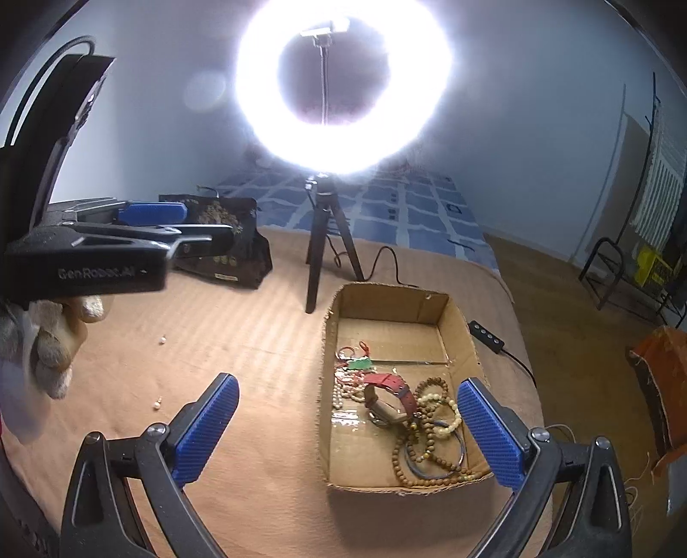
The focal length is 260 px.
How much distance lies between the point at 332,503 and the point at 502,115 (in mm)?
1763

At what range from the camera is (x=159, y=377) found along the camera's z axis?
0.909ft

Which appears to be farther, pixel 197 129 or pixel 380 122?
pixel 197 129

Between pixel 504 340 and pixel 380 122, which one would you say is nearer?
pixel 380 122

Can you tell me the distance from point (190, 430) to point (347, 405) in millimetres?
236

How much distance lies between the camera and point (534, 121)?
993mm

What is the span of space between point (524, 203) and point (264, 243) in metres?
1.68

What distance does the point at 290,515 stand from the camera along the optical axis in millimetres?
186

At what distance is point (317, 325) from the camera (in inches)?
15.15

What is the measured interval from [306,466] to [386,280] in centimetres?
34.2

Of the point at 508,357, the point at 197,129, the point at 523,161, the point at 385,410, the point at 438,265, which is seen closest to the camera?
the point at 385,410

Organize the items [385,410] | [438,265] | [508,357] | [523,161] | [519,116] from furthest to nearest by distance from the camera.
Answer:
[523,161]
[519,116]
[438,265]
[508,357]
[385,410]

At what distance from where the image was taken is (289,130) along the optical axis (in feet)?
0.98

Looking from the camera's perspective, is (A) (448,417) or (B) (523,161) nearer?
(A) (448,417)

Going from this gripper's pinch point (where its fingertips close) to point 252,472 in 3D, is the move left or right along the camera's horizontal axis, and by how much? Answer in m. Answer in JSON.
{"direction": "left", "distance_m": 0.095}

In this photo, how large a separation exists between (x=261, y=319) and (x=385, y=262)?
27.3 cm

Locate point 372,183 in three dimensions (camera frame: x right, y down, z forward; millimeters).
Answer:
(107, -454, 980)

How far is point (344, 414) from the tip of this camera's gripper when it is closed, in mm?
171

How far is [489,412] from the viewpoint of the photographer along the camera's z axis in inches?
3.11

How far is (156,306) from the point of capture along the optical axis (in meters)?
0.37

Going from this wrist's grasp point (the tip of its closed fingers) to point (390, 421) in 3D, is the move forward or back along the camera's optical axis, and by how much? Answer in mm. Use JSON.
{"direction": "forward", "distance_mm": 131}

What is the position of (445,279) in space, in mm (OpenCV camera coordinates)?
(198, -37, 501)

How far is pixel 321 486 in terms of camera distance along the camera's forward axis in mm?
214

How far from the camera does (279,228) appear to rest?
61.7 cm

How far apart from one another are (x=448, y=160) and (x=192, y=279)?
1465 millimetres

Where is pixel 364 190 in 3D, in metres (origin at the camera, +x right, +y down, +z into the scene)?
(0.070, -0.394, 0.910)

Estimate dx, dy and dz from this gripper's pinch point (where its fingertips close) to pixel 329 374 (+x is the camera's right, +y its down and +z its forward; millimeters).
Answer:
(-19, 47, 154)
